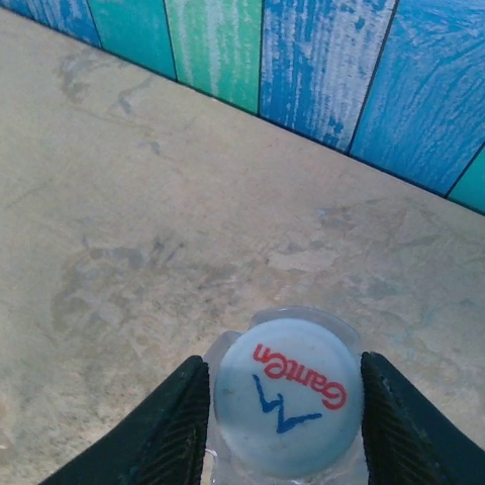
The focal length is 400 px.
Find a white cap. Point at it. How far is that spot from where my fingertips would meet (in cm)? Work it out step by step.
Where the fingertips would meet: pixel (285, 375), depth ≈ 9.6 cm
White cap: pixel (289, 399), depth ≈ 8.5 cm
Ahead = object depth - fingertip depth = 8.5 - 9.6 = -1.1 cm
Right of the fingertips ≈ 0.1 cm
Down from the fingertips ≈ 0.2 cm
Distance = √(ahead² + right² + down²) = √((-1.1)² + 0.1² + 0.2²) = 1.1 cm
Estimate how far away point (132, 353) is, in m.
0.260
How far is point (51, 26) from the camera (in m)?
0.431
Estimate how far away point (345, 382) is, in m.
0.087
